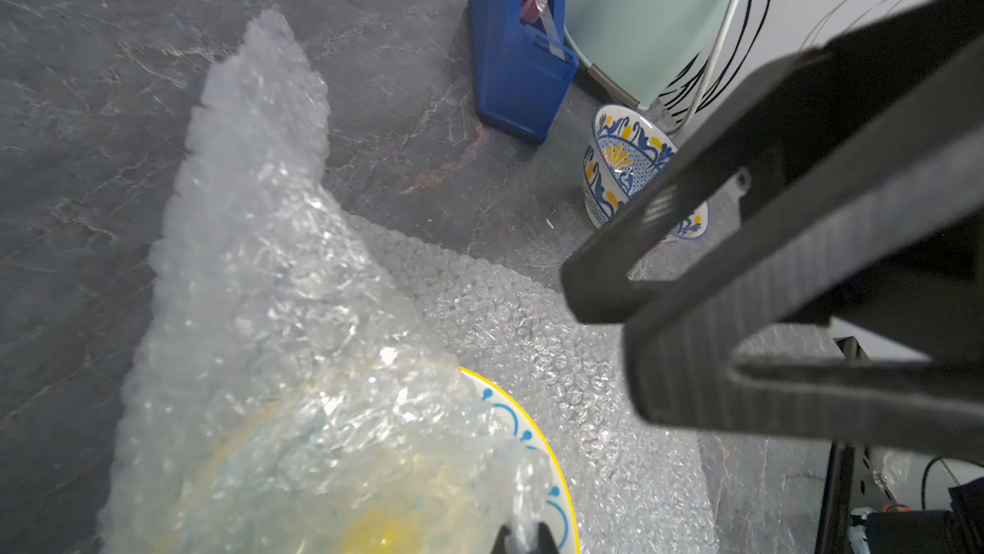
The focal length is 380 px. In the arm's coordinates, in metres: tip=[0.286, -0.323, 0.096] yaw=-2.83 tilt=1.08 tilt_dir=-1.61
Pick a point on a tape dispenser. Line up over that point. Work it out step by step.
Tape dispenser: at (520, 73)
Spot straight below the gripper: (412, 537)
Error right in the image ~ 0.026 m
Error up in the image ~ 0.266 m
Image right, in the arm's axes = (cos(yaw), sin(yaw)) = (cos(-2.83), sin(-2.83)) = (-0.952, -0.307)
Image up, in the arm's axes = (-sin(yaw), cos(yaw)) = (0.307, -0.952)
Move = error right * image right + error up * image up = 0.026 * (-0.952, -0.307) + 0.266 * (0.307, -0.952) = (0.057, -0.261) m
Target = tip + move = (0.286, -0.323) + (0.057, -0.261) = (0.343, -0.584) m
Length of the move = sqrt(0.057**2 + (-0.261)**2) = 0.267 m
Lined up already (within 0.02 m)? 0.267 >= 0.02, so no
